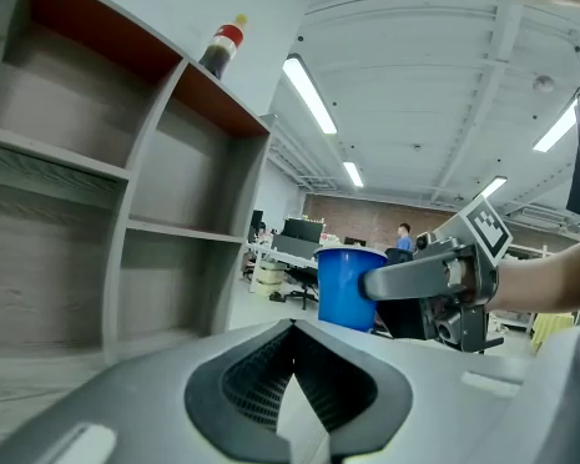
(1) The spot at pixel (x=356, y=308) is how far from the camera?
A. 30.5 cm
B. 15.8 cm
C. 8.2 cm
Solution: B.
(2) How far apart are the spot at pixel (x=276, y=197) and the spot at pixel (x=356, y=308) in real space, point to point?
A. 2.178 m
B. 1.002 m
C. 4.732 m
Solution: C.
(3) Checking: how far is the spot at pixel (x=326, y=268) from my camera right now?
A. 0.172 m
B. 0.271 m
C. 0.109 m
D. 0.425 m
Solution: A.
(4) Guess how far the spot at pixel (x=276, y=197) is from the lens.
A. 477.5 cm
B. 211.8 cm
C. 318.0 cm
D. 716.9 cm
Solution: A.
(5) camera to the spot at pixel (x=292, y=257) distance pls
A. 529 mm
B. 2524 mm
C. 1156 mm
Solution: B.
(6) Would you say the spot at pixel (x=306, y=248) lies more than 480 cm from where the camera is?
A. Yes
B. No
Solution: B.
